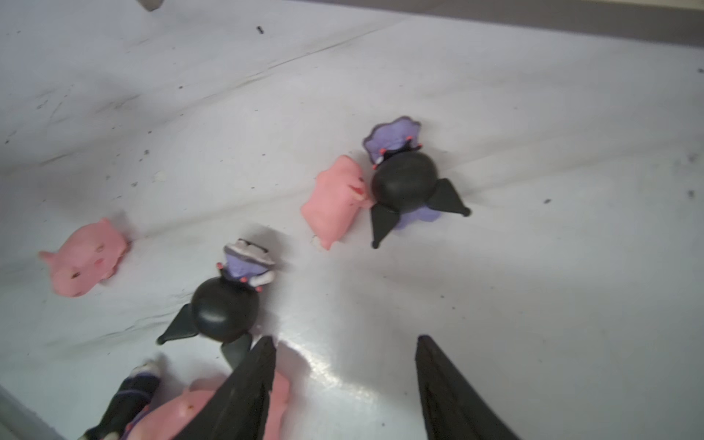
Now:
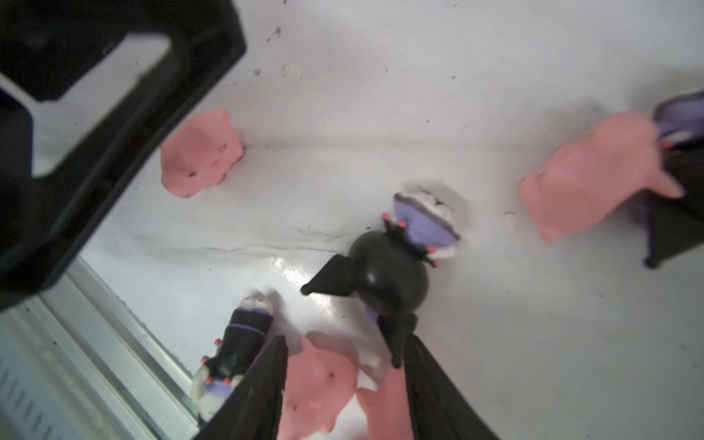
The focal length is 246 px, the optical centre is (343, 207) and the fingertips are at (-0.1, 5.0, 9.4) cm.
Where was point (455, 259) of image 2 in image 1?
[285, 281]
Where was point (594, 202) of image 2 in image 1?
[326, 217]
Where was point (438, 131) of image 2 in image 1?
[260, 192]
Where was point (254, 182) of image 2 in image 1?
[139, 267]
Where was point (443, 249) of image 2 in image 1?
[258, 276]
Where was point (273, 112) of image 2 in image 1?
[148, 210]
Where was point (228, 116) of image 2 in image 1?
[109, 222]
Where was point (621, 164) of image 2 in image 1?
[330, 189]
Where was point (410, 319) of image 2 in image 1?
[246, 338]
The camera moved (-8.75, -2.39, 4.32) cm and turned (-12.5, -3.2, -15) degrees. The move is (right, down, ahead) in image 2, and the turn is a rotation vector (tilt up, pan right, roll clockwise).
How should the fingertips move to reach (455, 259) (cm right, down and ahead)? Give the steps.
Same point in image 1: (285, 281)
Lens distortion: small
With the camera's turn undone = (285, 281) rotated by (12.5, 3.2, 15) degrees = (291, 211)
Shift in x = 291 - 455 = -164 px
Pixels from centre = 291 - 343 = -52 px
Depth = (focal length · move right - pixels from centre · move ahead) / shift = (246 · (-8.75) - (-52) · 4.32) / (-164) = (-2152.5 - (-224.64)) / (-164) = -1927.86 / (-164) = 11.8 cm
Right of the camera ≈ 5.4 cm
Down from the camera ≈ 2.3 cm
Offset = (right, down, depth) - fingertips = (5.4, 2.3, 11.8) - (-0.1, 5.0, 9.4) = (5.5, -2.7, 2.4) cm
Between the fingers? no
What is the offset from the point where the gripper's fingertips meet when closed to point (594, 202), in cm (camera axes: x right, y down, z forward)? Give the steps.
Same point in image 1: (326, 217)
Lens distortion: small
With the camera's turn undone = (326, 217) rotated by (12.5, 3.2, 15) degrees = (345, 160)
Shift in x = 345 - 594 = -249 px
Pixels from centre = 345 - 343 = 2 px
Depth = (focal length · move right - pixels from centre · move ahead) / shift = (246 · (-8.75) - 2 · 4.32) / (-249) = (-2152.5 - 8.64) / (-249) = -2161.14 / (-249) = 8.7 cm
Right of the camera = (x - centre x) · depth / focal length = (594 - 343) · 8.7 / 246 = 8.9 cm
Down from the camera = (y - centre y) · depth / focal length = (202 - 207) · 8.7 / 246 = -0.2 cm
Offset = (right, down, depth) - fingertips = (8.9, -0.2, 8.7) - (-0.1, 5.0, 9.4) = (9.0, -5.2, -0.7) cm
Between the fingers? no
